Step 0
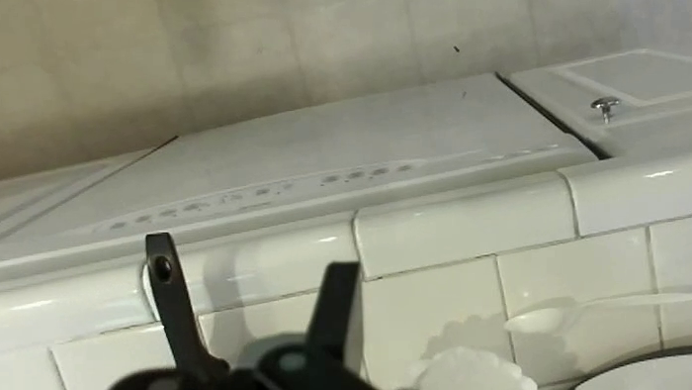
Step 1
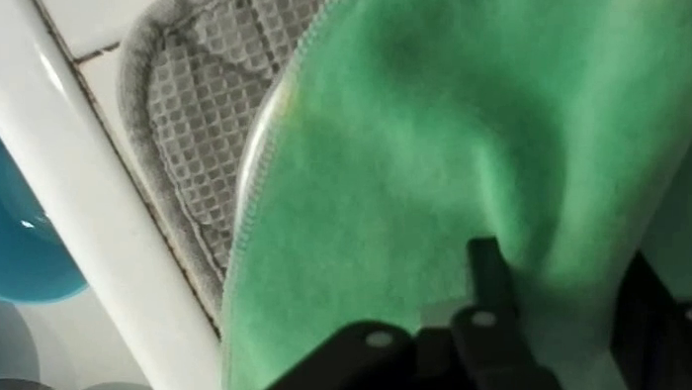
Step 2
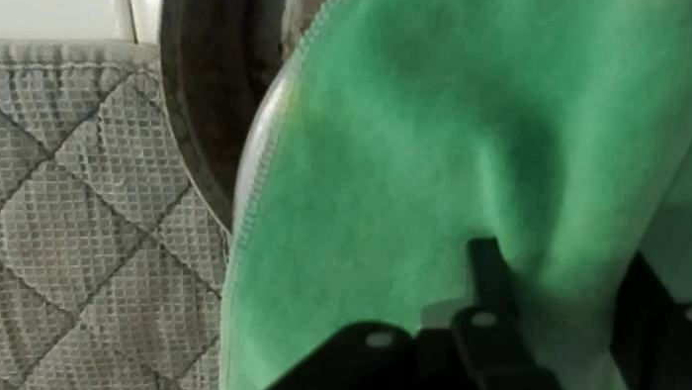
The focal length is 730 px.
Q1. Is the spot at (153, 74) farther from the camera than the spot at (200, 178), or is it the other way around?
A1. The spot at (153, 74)

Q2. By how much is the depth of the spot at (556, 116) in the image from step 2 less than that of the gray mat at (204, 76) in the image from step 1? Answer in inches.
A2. 2.4 in

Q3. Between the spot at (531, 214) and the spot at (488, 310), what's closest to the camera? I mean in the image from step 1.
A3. The spot at (488, 310)

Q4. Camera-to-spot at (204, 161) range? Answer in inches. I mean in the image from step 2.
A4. 9.1 in

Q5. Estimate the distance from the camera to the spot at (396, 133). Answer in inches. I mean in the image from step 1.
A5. 6.4 in

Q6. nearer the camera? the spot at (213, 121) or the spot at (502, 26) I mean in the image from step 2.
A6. The spot at (502, 26)

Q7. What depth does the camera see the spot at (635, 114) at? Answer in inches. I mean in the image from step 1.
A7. 5.5 in

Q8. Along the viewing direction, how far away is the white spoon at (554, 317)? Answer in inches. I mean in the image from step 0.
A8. 20.4 in

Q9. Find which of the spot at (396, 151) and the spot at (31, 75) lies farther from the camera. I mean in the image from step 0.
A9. The spot at (31, 75)

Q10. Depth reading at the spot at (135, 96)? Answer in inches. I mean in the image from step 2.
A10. 10.6 in

